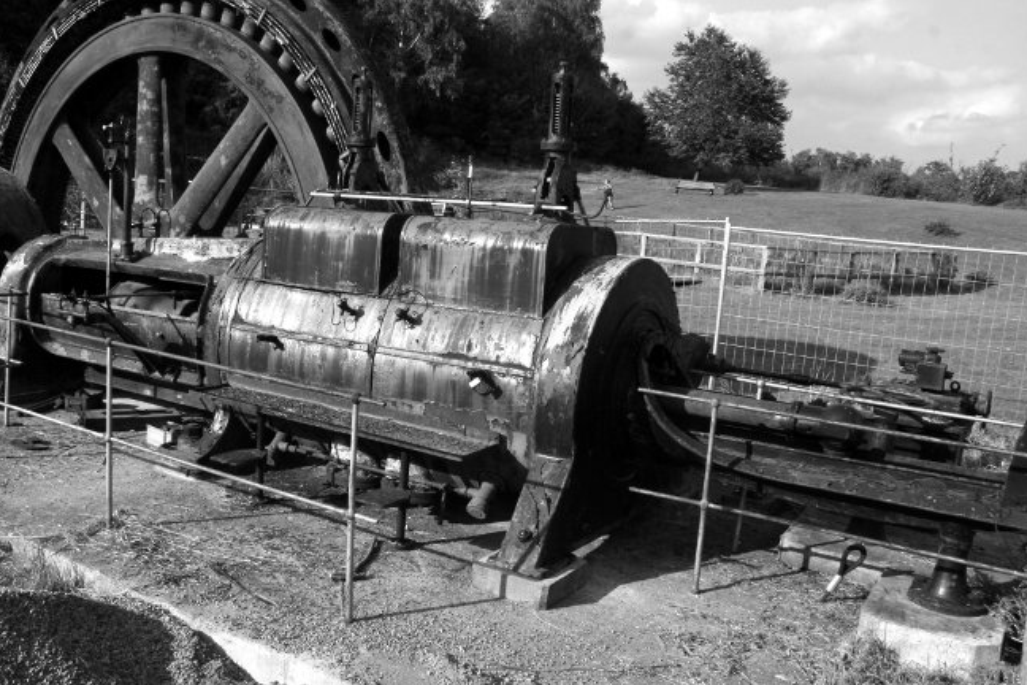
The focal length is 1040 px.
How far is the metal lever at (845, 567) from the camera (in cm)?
455.1
